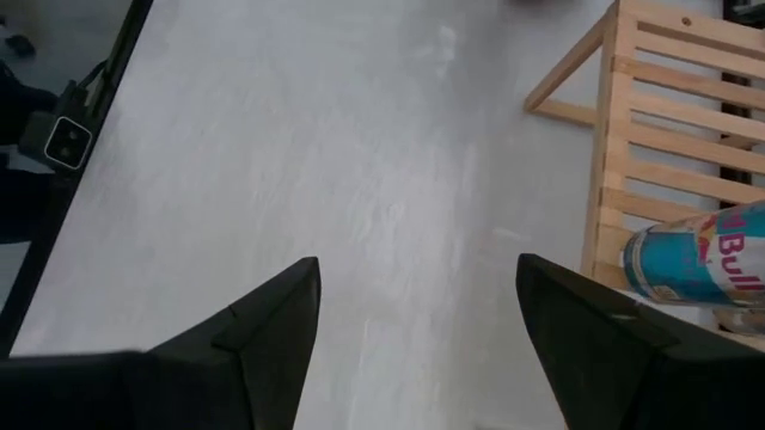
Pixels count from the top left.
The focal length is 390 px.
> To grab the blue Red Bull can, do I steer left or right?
right
